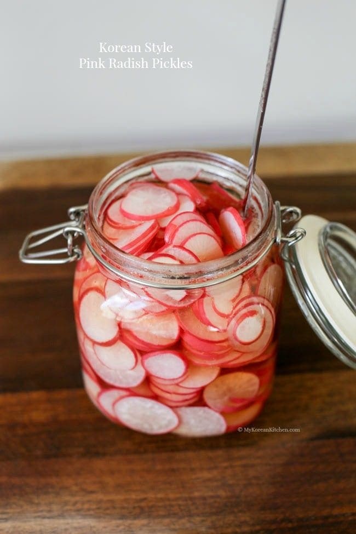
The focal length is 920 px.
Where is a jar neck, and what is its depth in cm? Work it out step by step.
Position in the image: (179, 272)
Opposite edges: (85, 228), (274, 218)
Size in pixels = sqrt((274 - 85)^2 + (228 - 218)^2) = 189 px
Physical size ≈ 9.5 cm
Distance from the camera = focal length * physical size / size in pixels = 920 * 9.5 / 189 = 46.2 cm
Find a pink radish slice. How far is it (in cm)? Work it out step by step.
Position in the image: (145, 415)
Opposite edges: (114, 406), (178, 424)
Size in pixels = sqrt((178 - 114)^2 + (424 - 406)^2) = 66 px
Physical size ≈ 3.6 cm
Distance from the camera = focal length * physical size / size in pixels = 920 * 3.6 / 66 = 50.2 cm
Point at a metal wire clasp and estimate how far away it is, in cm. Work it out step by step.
Position in the image: (53, 234)
Opposite edges: (23, 262), (86, 207)
Size in pixels = sqrt((86 - 23)^2 + (262 - 207)^2) = 84 px
Physical size ≈ 4.6 cm
Distance from the camera = focal length * physical size / size in pixels = 920 * 4.6 / 84 = 50.4 cm
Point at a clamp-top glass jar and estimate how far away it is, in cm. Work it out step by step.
Position in the image: (176, 293)
Opposite edges: (171, 153), (182, 434)
Size in pixels = sqrt((182 - 171)^2 + (434 - 153)^2) = 281 px
Physical size ≈ 14.3 cm
Distance from the camera = focal length * physical size / size in pixels = 920 * 14.3 / 281 = 46.8 cm
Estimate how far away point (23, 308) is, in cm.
58.3
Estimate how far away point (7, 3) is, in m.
0.616
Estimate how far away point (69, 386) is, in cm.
53.8
